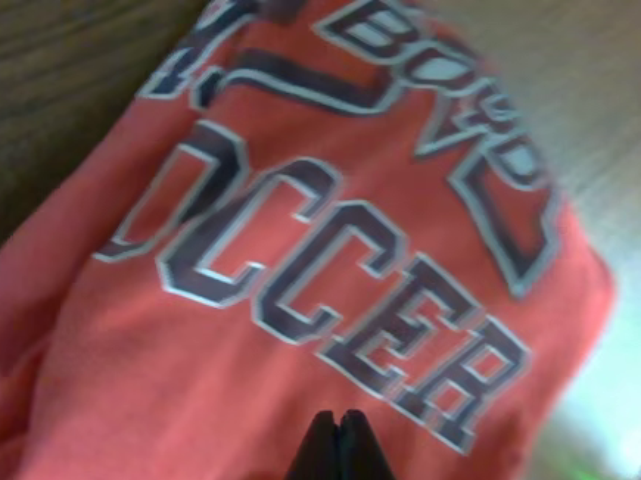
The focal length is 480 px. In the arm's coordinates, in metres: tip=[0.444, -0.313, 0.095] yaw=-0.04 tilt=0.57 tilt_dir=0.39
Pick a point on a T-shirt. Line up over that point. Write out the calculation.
T-shirt: at (305, 252)
Where the gripper would land: (209, 302)
Error right in the image ≈ 0.021 m
Error up in the image ≈ 0.024 m
Image right, in the arm's axes = (cos(yaw), sin(yaw)) = (cos(-0.04), sin(-0.04)) = (0.999, -0.040)
Image up, in the arm's axes = (-sin(yaw), cos(yaw)) = (0.040, 0.999)
Move = error right × image right + error up × image up = 0.021 × (0.999, -0.040) + 0.024 × (0.040, 0.999) = (0.022, 0.023) m
Goal = tip + move = (0.444, -0.313) + (0.022, 0.023) = (0.466, -0.290) m
Distance to move = √(0.022² + 0.023²) = 0.032 m
Lined up before the move (within 0.02 m)? 0.032 ≥ 0.02, so no
